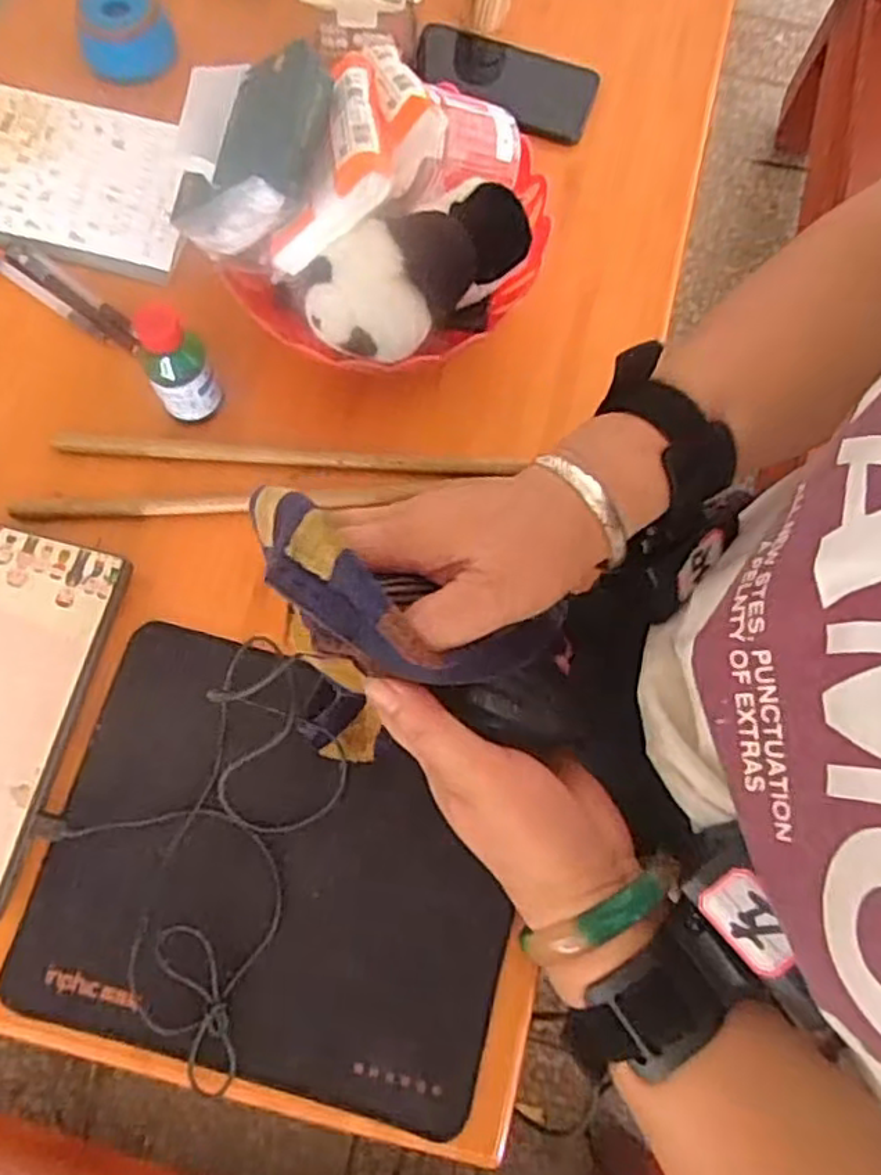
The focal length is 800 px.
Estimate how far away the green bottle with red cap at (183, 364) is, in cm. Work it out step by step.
Endpoints: (150, 303), (201, 423)
Real size ≈ 9.0 cm
Size in pixels = sqrt((201 - 150)^2 + (423 - 303)^2) = 130 px
Depth = focal length * real size / size in pixels = 800 * 9.0 / 130 = 55.4 cm
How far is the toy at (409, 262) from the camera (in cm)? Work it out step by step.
Endpoints: (302, 318), (532, 230)
Real size ≈ 16.6 cm
Size in pixels = sqrt((532 - 302)^2 + (318 - 230)^2) = 246 px
Depth = focal length * real size / size in pixels = 800 * 16.6 / 246 = 54.0 cm
